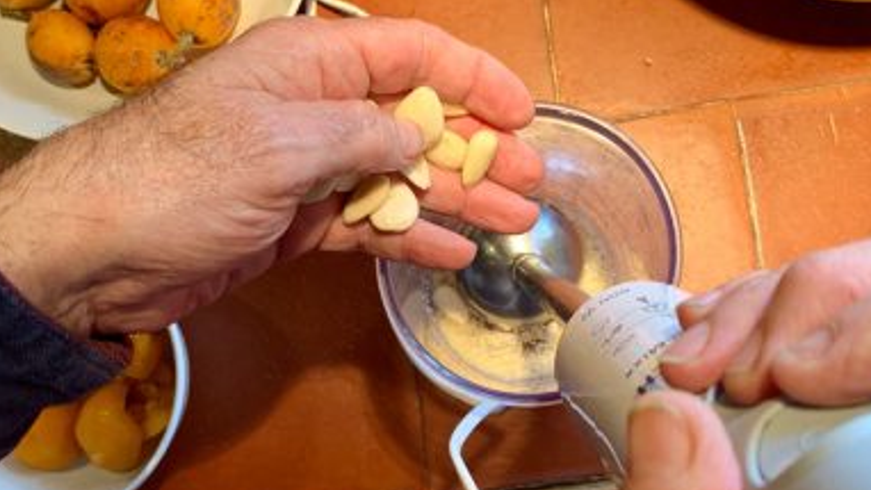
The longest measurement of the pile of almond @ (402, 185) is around 6.0 centimetres.
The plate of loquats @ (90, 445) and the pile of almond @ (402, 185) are 15.7 centimetres apart.
